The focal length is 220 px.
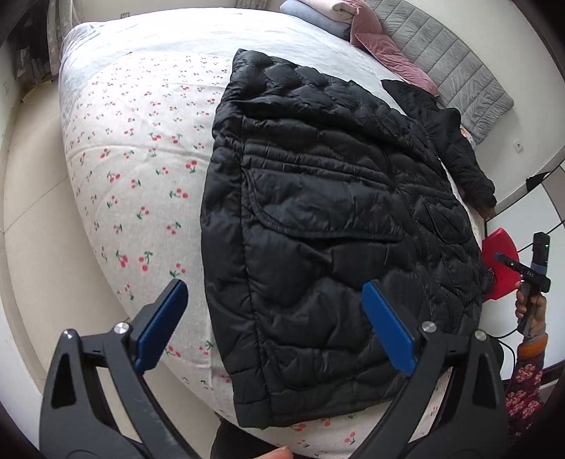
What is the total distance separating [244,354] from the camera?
0.134 metres

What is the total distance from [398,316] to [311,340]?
0.323ft

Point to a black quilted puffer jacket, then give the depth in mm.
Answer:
[328,219], 200 mm

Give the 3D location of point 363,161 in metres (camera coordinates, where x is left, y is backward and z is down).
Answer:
(-0.127, -0.282, -0.092)

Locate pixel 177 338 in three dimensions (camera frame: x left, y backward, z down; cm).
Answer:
(7.3, -13.4, 8.5)

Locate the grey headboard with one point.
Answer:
(455, 67)

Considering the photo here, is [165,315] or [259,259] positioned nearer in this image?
[165,315]

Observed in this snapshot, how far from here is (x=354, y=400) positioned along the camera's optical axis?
14.0 cm

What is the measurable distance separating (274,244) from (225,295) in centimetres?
5.9

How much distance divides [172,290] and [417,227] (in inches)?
12.22

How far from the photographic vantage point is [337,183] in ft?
0.761

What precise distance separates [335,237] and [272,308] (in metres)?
0.088

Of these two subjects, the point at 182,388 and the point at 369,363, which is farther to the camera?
the point at 369,363

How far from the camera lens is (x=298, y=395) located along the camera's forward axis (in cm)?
13.2

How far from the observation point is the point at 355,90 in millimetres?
341

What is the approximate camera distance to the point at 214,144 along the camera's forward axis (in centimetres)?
21.0

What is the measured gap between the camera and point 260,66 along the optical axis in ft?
0.921

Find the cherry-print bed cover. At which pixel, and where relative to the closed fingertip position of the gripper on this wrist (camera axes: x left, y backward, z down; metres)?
(134, 169), offset (0.141, -0.049, -0.091)

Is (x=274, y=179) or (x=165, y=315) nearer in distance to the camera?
(x=165, y=315)

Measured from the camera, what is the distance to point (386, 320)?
3.13 inches
